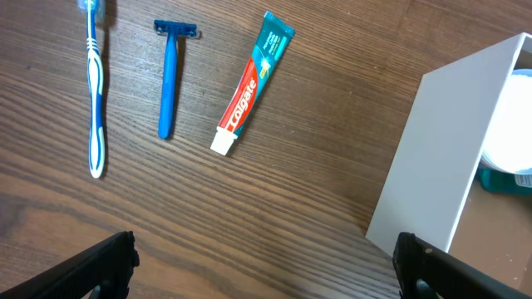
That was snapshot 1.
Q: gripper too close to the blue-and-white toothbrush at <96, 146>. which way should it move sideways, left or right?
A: Right.
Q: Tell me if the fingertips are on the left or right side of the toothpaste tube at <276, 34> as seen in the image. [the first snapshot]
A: Left.
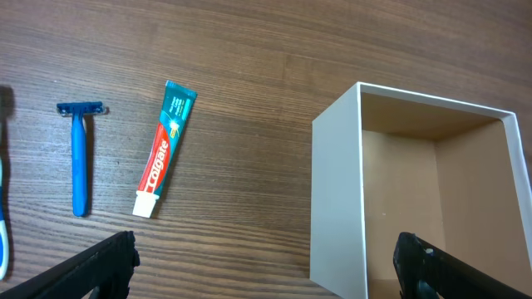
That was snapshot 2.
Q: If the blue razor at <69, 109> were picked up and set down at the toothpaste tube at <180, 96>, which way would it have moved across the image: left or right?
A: Right.
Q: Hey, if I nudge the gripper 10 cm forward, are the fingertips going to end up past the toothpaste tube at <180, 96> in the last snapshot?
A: No.
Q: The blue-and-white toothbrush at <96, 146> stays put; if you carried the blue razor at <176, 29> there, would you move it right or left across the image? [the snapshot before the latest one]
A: Left.
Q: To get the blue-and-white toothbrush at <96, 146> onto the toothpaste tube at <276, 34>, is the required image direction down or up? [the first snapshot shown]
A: Up.
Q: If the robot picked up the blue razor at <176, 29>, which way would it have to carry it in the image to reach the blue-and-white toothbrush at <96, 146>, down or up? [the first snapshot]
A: Down.
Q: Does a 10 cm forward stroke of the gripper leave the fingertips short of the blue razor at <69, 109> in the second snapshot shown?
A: Yes.
